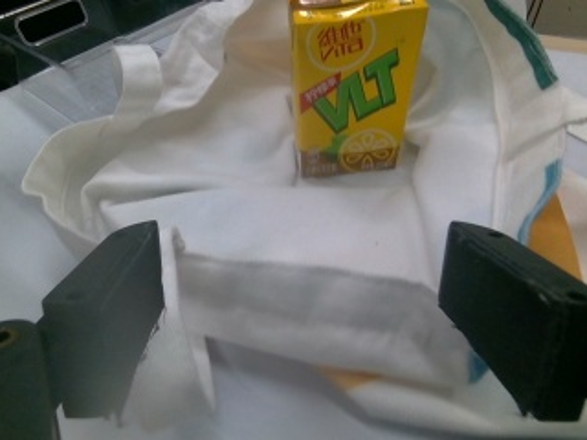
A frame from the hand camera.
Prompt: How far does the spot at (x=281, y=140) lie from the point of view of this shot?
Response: 28.4 centimeters, roughly.

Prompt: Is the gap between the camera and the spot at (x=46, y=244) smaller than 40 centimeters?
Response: Yep.

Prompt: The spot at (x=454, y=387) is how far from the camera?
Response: About 15.4 centimeters from the camera.

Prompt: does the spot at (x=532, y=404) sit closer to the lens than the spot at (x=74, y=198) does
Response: Yep.

